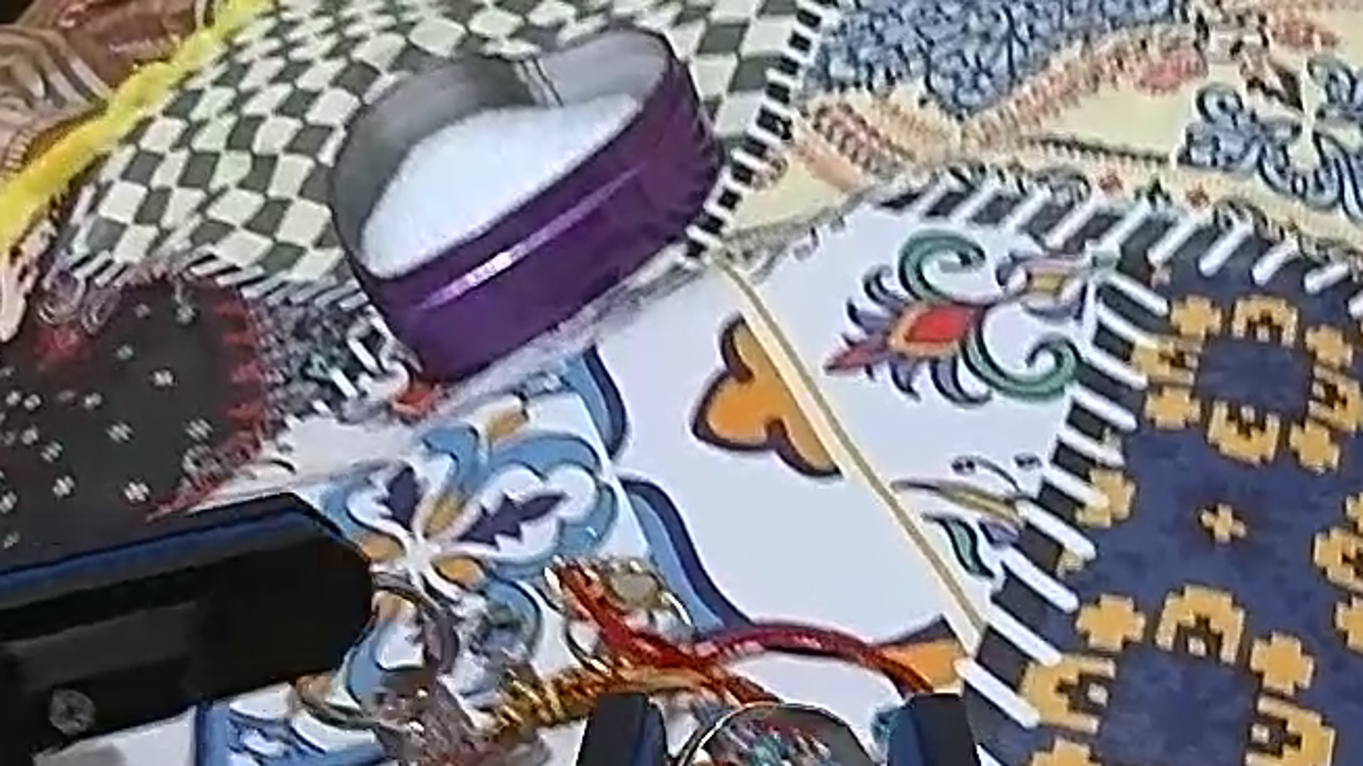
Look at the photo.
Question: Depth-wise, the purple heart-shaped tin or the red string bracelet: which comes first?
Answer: The red string bracelet

